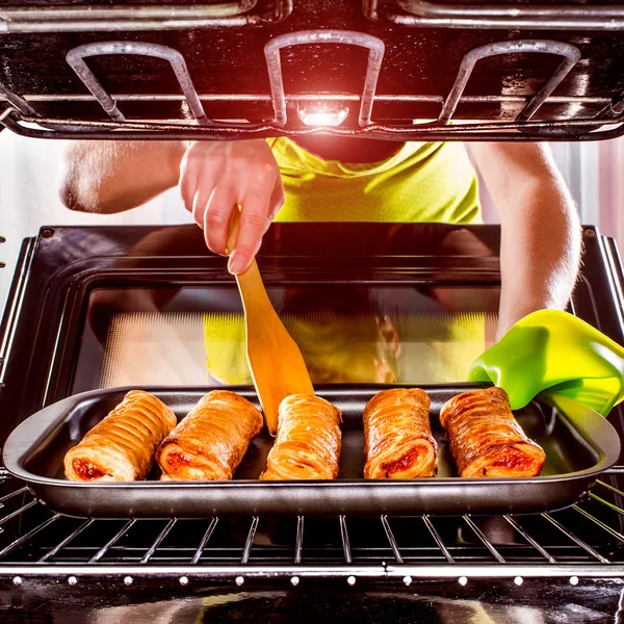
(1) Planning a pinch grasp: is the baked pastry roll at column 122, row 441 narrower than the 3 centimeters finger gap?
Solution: No.
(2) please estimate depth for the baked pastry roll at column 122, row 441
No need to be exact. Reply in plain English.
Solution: About 76 centimeters from the camera.
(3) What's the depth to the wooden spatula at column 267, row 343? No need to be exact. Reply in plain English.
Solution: Around 84 centimeters.
